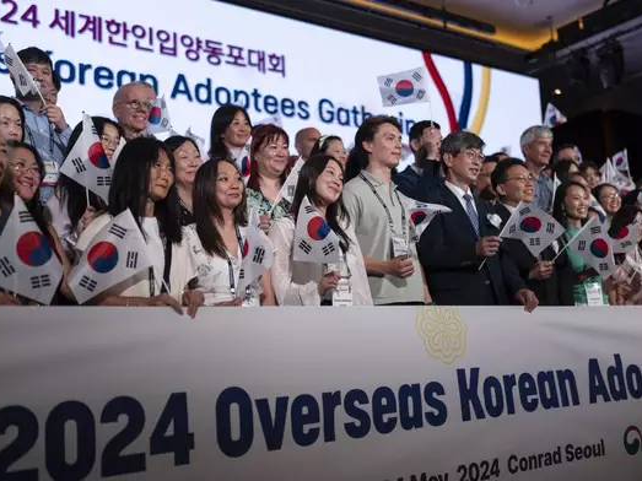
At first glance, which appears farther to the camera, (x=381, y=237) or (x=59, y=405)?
(x=381, y=237)

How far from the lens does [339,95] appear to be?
21.4 ft

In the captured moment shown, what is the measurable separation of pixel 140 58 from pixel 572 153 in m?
3.70

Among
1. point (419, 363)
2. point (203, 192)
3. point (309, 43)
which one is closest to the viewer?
point (419, 363)

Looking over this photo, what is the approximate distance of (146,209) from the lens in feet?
8.70

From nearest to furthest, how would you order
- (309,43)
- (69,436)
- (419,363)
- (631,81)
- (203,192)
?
(69,436)
(419,363)
(203,192)
(309,43)
(631,81)

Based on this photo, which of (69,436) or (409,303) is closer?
(69,436)

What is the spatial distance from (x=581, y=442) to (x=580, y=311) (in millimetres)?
539

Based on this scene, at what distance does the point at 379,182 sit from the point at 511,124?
4.70m

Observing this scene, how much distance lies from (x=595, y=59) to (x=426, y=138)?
5.44m

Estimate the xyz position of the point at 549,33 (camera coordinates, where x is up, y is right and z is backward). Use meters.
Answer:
(2.76, 3.05, -9.45)

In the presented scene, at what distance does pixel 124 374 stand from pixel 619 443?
206cm

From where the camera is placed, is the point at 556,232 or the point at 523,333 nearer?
the point at 523,333

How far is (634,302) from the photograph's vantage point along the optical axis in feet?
15.0

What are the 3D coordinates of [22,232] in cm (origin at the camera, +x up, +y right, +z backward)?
(2, -78, -185)

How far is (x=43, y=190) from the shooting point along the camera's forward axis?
334 centimetres

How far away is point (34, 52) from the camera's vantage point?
12.3 feet

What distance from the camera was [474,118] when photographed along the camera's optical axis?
24.5 feet

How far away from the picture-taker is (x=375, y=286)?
3286 mm

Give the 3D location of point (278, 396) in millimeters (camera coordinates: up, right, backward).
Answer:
(-473, -130, -2143)

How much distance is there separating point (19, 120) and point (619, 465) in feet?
9.70

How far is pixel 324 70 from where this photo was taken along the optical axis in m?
6.53

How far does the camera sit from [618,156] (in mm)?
7629
